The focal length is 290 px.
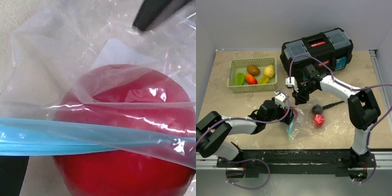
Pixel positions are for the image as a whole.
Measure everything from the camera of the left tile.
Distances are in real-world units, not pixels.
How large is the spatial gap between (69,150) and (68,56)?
0.327ft

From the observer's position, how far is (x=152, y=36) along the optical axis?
0.20 meters

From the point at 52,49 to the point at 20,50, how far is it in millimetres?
19

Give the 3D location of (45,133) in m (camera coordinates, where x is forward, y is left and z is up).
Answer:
(0.100, 0.017, -0.012)

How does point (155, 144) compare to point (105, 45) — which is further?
point (105, 45)

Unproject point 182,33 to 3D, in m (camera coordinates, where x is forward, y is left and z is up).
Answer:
(0.206, -0.061, 0.047)

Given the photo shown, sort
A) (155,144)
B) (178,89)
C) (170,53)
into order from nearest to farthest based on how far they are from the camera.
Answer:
(155,144) < (178,89) < (170,53)

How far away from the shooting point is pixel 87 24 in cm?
19.8

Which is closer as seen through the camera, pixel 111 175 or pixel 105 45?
pixel 111 175

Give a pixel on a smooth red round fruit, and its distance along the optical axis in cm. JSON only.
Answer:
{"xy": [126, 181], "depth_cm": 10.8}

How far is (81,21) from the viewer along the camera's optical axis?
0.650 ft

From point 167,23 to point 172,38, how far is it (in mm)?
12

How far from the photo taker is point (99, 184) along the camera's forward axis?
11.2cm

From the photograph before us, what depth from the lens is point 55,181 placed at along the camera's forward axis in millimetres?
175

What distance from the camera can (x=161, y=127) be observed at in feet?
0.33

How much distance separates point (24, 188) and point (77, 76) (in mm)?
73

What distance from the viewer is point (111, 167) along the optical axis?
10.9cm

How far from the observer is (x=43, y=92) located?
184mm
